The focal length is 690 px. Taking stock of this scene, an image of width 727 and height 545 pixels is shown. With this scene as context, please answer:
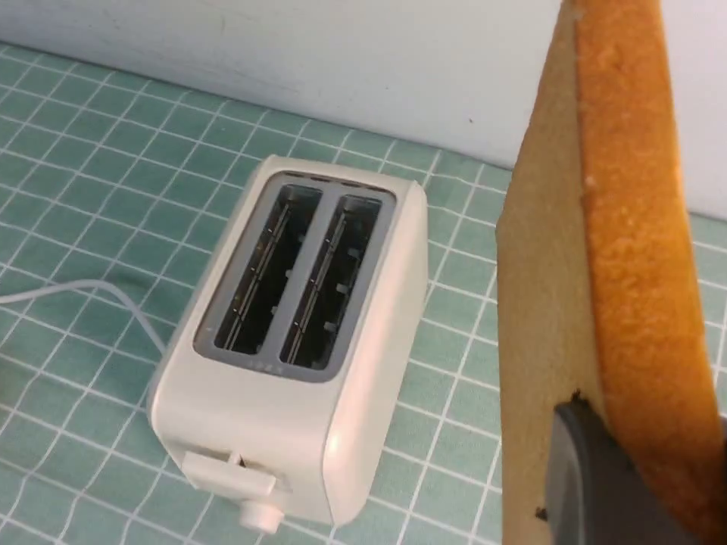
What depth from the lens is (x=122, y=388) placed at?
57.9cm

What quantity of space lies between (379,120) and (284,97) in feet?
0.347

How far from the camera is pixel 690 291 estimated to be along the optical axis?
9.7cm

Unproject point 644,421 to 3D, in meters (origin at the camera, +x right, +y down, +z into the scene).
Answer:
(0.038, 0.020, 0.093)

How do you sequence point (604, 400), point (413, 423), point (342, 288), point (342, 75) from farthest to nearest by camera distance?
point (342, 75)
point (413, 423)
point (342, 288)
point (604, 400)

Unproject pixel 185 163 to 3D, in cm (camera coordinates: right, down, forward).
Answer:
(-18.3, -11.1, 70.5)

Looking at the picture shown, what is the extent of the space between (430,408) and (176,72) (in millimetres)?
458

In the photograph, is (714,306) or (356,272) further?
(714,306)

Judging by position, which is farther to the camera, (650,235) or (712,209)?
(712,209)

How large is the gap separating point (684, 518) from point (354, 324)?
31.7cm

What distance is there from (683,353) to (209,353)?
0.336 meters

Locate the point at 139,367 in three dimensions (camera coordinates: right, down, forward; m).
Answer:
(-0.192, 0.082, 0.588)

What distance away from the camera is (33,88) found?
2.577 ft

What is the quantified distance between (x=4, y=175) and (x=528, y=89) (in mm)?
535

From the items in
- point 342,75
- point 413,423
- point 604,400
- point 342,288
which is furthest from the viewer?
point 342,75

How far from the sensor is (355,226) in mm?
444

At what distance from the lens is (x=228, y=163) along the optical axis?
700 millimetres

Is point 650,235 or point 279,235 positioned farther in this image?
point 279,235

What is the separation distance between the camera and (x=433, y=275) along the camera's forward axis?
24.16 inches

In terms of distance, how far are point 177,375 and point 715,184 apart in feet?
1.557

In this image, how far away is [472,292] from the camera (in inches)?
23.68

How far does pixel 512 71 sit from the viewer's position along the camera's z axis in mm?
579

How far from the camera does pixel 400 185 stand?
457 mm
